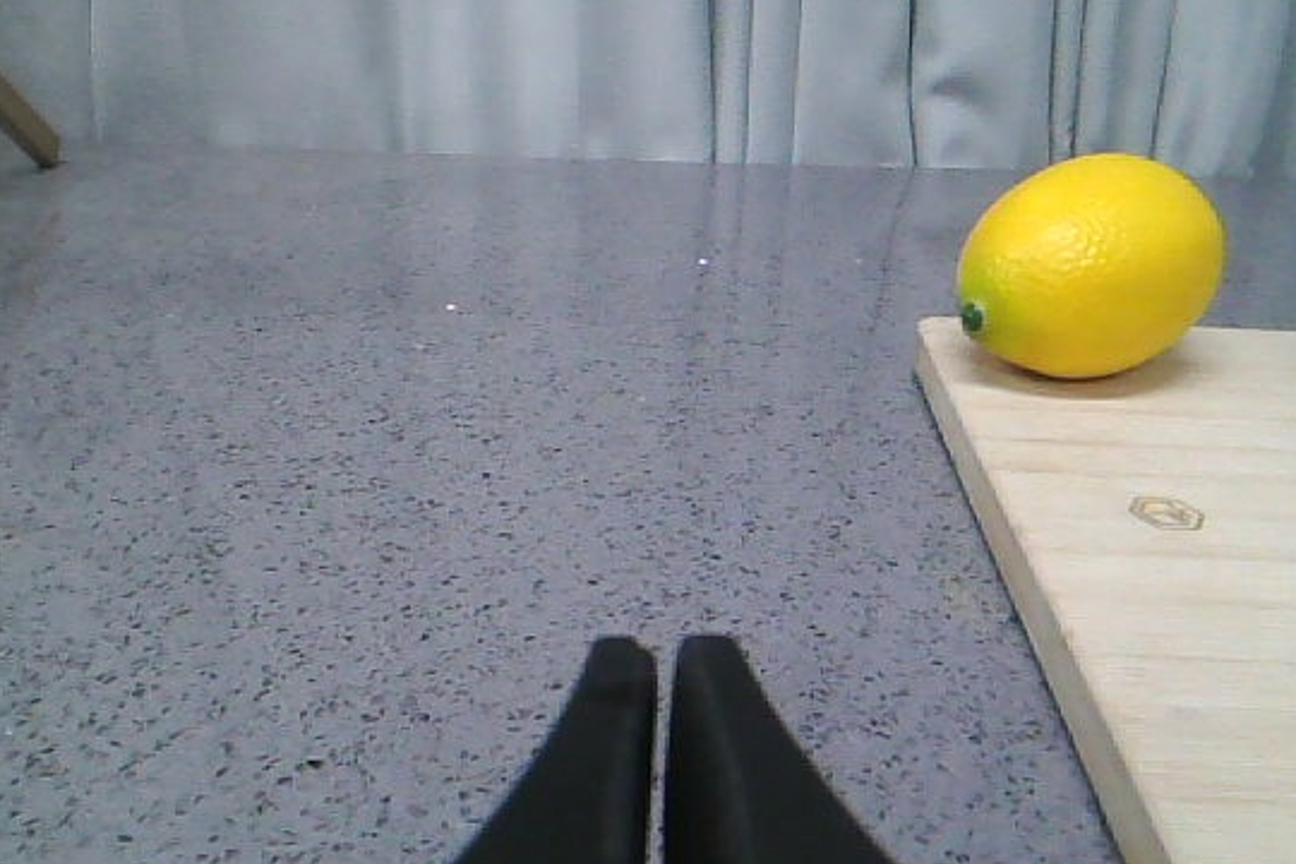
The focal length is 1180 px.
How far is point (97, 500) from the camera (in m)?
0.329
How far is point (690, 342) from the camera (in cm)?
45.4
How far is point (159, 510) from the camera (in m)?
0.325
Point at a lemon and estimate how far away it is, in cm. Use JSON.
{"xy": [1093, 265], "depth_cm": 34.4}
